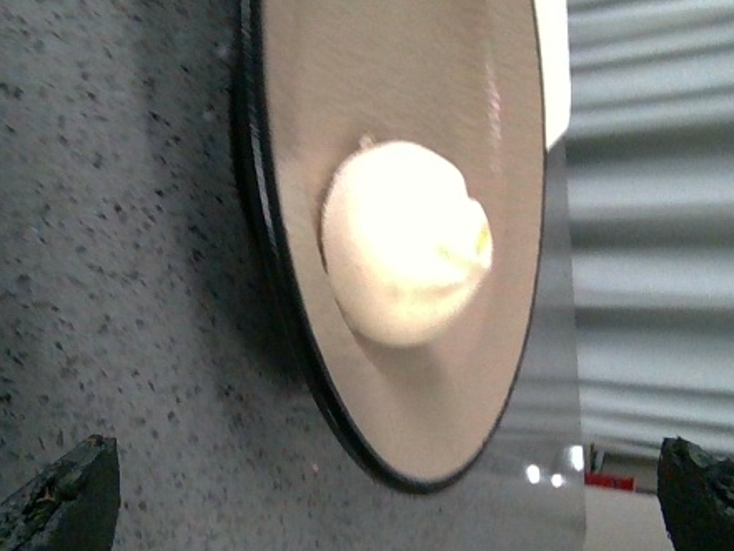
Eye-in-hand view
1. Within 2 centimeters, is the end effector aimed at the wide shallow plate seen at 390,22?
no
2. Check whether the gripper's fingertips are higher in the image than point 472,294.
no
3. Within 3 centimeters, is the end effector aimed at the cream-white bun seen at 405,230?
yes
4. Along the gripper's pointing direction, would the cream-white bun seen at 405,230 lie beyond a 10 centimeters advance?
no
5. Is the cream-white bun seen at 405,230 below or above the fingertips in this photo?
above
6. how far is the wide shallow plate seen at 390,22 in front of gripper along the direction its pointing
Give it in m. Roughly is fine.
0.17
